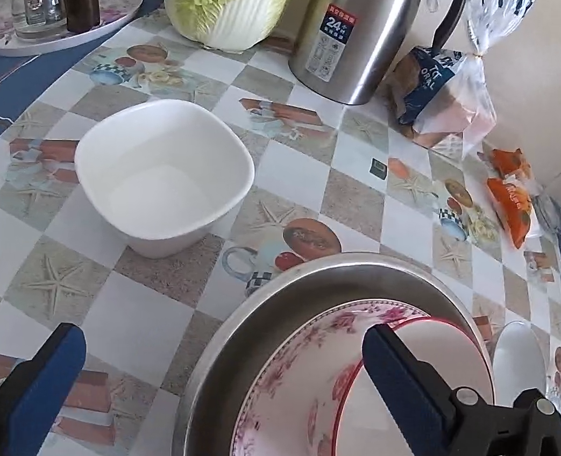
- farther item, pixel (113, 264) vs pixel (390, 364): Pixel (113, 264)
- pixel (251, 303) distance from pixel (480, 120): 37 centimeters
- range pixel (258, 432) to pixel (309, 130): 29 centimeters
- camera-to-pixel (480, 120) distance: 34 centimeters
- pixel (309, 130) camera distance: 35 centimeters
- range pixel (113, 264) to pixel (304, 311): 14 centimeters
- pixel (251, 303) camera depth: 17 centimeters
